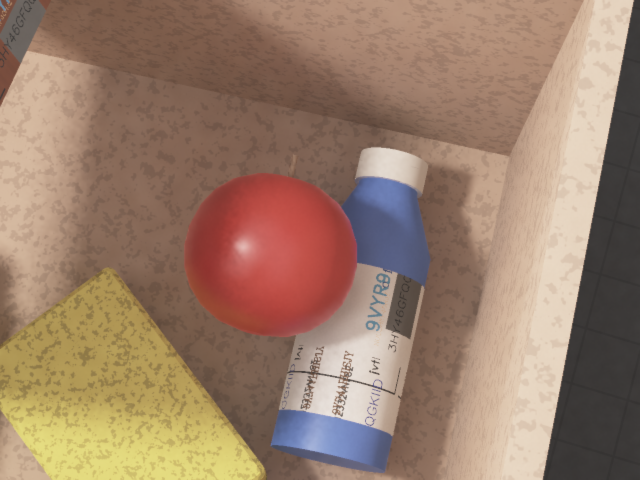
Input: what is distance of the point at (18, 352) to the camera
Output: 60.9 cm
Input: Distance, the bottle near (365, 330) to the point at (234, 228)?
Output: 7.9 cm
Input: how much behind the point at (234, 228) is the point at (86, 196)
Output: 10.6 cm
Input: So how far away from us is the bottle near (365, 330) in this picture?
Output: 60.1 cm
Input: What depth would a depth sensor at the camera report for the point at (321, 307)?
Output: 56.9 cm
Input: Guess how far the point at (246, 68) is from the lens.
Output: 63.3 cm
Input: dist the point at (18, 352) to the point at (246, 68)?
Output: 15.4 cm
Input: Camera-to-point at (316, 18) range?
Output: 55.9 cm
